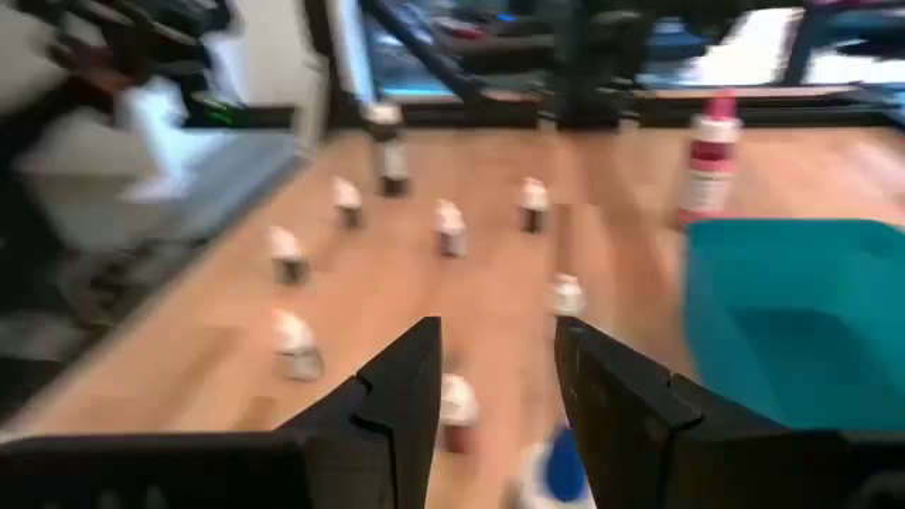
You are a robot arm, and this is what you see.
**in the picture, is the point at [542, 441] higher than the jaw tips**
No.

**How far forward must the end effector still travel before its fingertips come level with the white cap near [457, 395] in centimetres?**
9.7 cm.

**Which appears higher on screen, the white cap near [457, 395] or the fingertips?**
The fingertips.

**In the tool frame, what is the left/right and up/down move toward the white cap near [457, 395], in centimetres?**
Left 1.3 cm and down 9.2 cm.

